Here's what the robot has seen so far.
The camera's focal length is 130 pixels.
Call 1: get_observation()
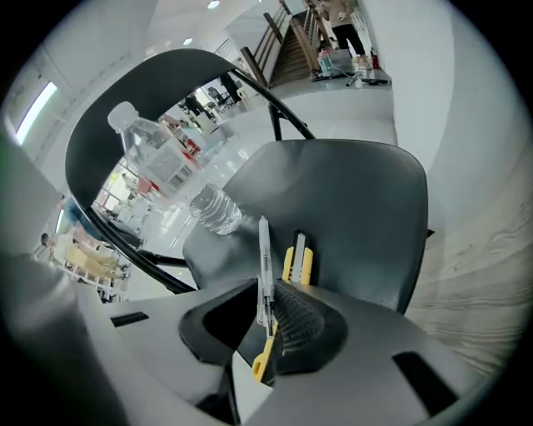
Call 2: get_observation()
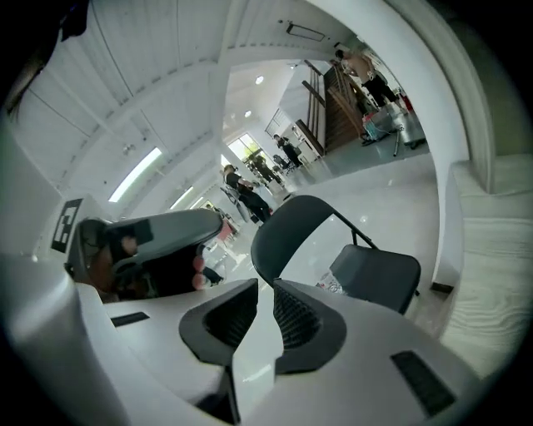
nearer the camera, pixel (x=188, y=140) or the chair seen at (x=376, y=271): The chair seen at (x=376, y=271).
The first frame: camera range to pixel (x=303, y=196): 18.0 cm.
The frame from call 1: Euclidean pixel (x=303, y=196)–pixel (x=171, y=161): 17.3 cm.
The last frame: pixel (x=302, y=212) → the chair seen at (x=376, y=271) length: 40.2 cm.
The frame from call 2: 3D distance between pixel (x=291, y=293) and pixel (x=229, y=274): 289.3 cm.
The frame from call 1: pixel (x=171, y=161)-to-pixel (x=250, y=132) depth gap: 166.1 cm.
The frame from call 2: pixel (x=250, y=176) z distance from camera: 347.0 cm.
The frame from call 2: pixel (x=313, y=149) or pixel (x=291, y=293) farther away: Pixel (x=313, y=149).
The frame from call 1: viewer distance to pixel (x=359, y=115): 81.2 cm.
